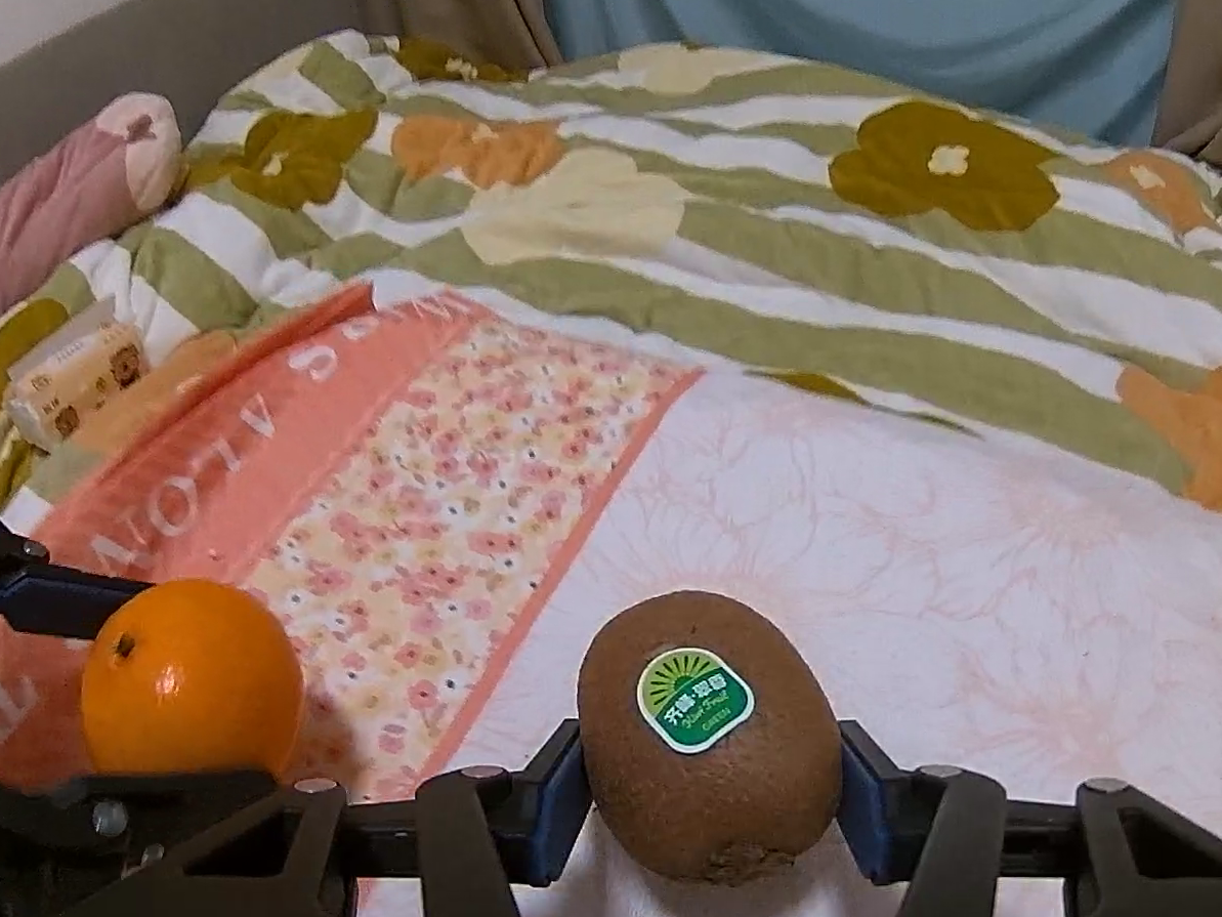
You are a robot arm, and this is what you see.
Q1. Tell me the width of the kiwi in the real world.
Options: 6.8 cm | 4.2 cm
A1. 4.2 cm

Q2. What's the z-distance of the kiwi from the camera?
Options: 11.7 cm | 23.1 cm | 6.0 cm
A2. 11.7 cm

